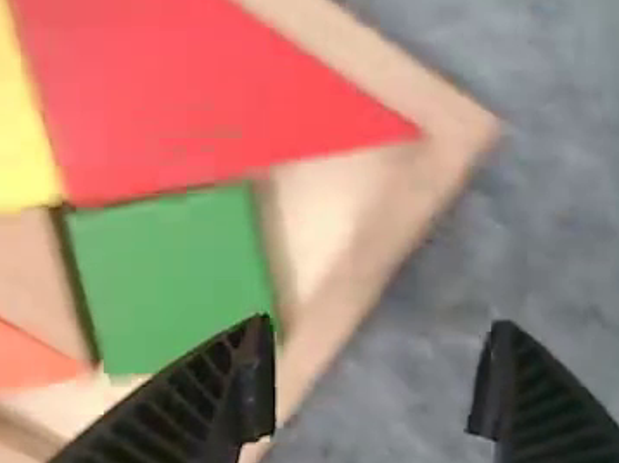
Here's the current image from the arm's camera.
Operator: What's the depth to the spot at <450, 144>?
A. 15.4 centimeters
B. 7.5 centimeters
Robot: A.
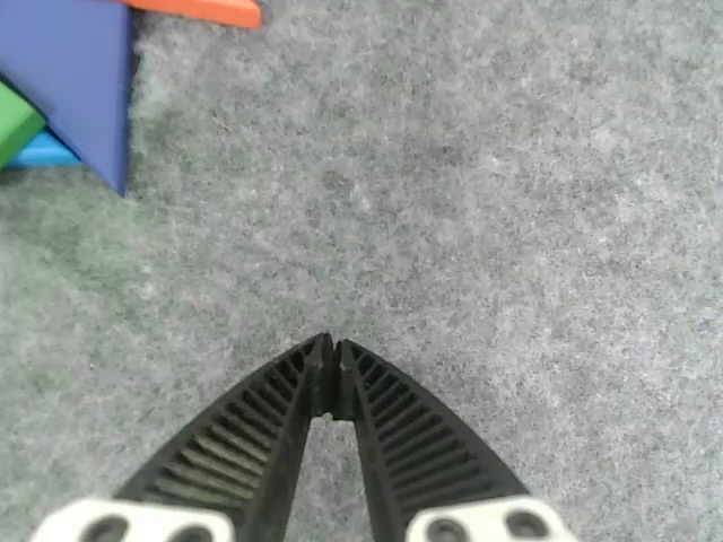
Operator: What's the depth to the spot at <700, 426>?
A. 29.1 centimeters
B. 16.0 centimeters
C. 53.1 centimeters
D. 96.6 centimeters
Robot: B.
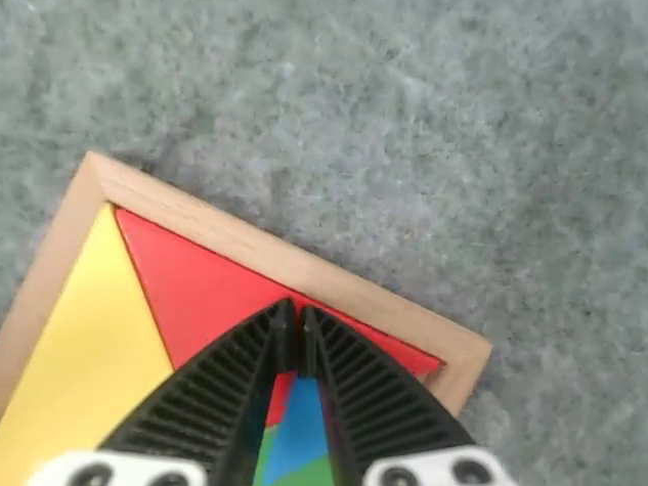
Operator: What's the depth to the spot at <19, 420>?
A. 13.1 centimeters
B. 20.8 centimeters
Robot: A.
